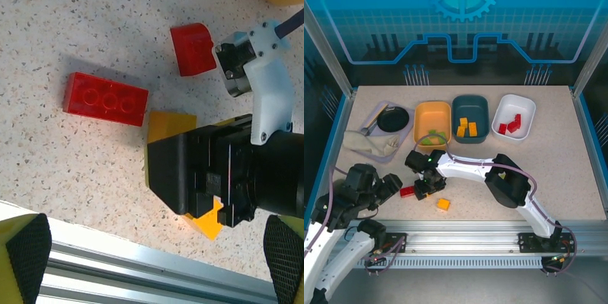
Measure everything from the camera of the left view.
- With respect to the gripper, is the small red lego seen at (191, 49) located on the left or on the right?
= right
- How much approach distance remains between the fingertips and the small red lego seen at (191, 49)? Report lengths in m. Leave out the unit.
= 0.208
